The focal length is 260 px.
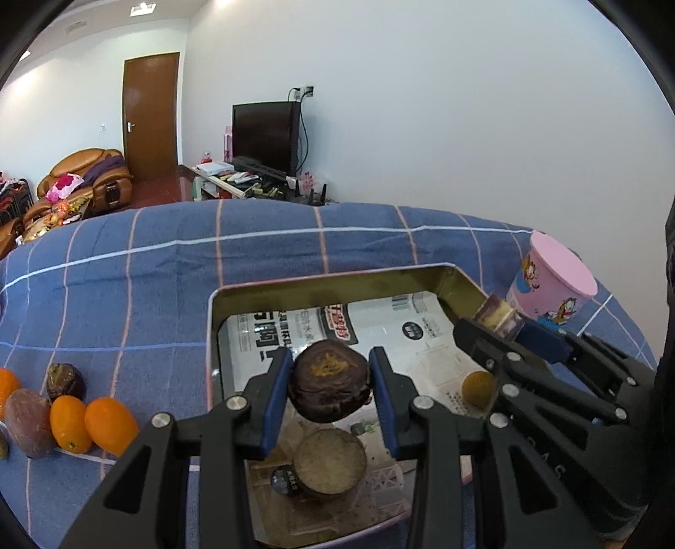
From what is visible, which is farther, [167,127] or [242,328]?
[167,127]

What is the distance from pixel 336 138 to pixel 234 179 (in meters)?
0.756

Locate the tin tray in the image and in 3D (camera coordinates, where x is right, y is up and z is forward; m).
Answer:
[338, 277], at (0.006, 0.008, 0.187)

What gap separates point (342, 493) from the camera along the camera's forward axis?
8.7 centimetres

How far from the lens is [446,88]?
714mm

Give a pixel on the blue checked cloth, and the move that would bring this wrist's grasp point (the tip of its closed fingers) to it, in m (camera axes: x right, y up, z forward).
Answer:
[127, 262], offset (-0.181, 0.059, 0.048)

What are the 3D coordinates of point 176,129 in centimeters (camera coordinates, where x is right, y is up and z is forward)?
(-236.3, 244.1, 288.4)

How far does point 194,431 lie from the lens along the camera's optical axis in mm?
66

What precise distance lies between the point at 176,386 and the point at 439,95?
1169 mm

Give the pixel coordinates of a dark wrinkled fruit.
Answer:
(330, 387)

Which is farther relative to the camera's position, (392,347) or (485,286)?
(485,286)

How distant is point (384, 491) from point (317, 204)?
1199 mm

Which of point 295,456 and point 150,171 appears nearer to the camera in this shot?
point 295,456

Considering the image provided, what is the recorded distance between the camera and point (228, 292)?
158mm

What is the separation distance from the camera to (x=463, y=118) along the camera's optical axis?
2.406ft

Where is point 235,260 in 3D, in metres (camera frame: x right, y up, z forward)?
(-0.079, 0.023, 0.205)

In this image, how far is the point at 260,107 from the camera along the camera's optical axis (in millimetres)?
1290

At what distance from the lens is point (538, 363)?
0.278 feet

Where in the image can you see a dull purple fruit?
(28, 416)

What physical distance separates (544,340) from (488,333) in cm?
5.0

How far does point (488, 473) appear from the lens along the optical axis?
5.0cm
